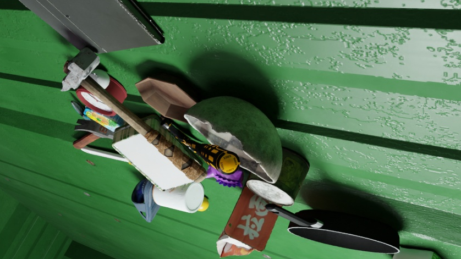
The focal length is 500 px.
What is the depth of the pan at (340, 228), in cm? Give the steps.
Edges: (268, 210), (398, 234)
True size ≈ 24.2 cm
Size in pixels = √((398 - 268)² + (234 - 210)²) = 132 px
Distance = focal length · true size / size in pixels = 500 · 24.2 / 132 = 91.7 cm
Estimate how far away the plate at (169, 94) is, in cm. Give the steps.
Edges: (140, 80), (191, 107)
True size ≈ 10.1 cm
Size in pixels = √((191 - 140)² + (107 - 80)²) = 58 px
Distance = focal length · true size / size in pixels = 500 · 10.1 / 58 = 87.1 cm
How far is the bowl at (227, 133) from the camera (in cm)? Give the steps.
Edges: (188, 109), (278, 179)
True size ≈ 18.0 cm
Size in pixels = √((278 - 188)² + (179 - 109)²) = 114 px
Distance = focal length · true size / size in pixels = 500 · 18.0 / 114 = 78.9 cm
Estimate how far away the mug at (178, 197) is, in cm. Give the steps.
Edges: (153, 200), (204, 195)
True size ≈ 13.0 cm
Size in pixels = √((204 - 153)² + (200 - 195)²) = 51 px
Distance = focal length · true size / size in pixels = 500 · 13.0 / 51 = 127.5 cm
